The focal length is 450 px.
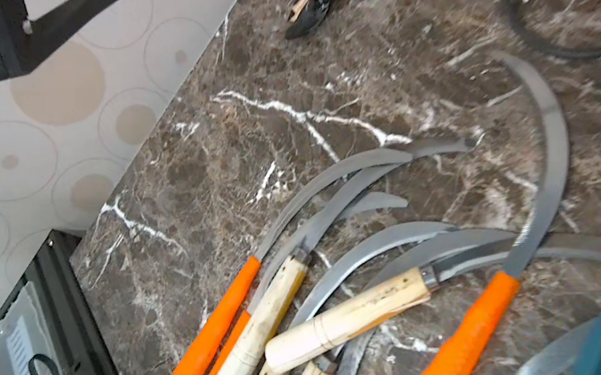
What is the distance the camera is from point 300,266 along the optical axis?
376 millimetres

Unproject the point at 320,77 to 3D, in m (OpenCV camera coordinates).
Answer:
(0.022, -0.104, 0.451)

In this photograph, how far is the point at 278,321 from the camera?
1.228 feet

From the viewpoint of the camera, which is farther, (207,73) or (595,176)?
(207,73)

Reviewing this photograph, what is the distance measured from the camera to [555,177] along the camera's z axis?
0.287m

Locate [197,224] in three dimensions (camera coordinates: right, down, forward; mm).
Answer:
(-107, 36, 490)

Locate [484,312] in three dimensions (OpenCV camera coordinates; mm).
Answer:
(118, 74, 284)

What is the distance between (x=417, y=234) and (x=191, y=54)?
18.43 inches

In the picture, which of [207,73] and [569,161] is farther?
[207,73]

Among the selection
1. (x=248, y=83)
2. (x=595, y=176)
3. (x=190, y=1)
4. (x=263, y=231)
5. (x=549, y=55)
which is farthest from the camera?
(x=190, y=1)

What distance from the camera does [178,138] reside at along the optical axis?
0.564 m

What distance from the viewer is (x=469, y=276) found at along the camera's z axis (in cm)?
30.8

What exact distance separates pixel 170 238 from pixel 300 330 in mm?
230

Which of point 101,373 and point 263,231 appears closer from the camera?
point 263,231

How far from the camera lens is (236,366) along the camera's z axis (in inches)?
14.47

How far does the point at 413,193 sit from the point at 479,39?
0.132 m

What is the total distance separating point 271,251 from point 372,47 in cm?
20.4

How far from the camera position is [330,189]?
399mm

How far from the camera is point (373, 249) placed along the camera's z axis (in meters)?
0.351

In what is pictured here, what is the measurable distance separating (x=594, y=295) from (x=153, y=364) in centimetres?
39.2

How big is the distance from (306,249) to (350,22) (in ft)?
0.729

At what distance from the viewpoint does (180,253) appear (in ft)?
1.614

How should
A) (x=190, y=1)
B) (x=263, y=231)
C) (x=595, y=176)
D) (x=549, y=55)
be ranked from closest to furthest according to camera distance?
(x=595, y=176) < (x=549, y=55) < (x=263, y=231) < (x=190, y=1)
